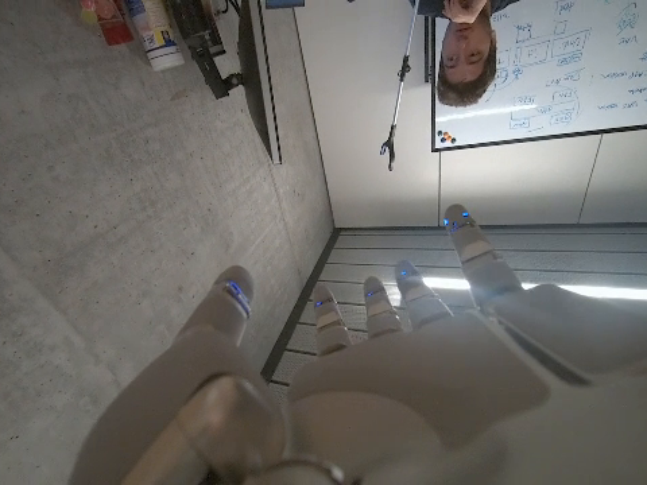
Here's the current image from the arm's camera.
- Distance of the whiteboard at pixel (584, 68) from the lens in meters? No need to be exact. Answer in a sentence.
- In camera coordinates, the whiteboard at pixel (584, 68) has a depth of 1.5 m.
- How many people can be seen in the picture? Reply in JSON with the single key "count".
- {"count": 1}
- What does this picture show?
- An upside-down view of a room from a robot's wrist, with a pale robotic hand with blue-marked fingertips in front, a concrete-like surface, a person, and a whiteboard covered in diagrams.
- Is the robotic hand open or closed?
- Open, with fingers extended
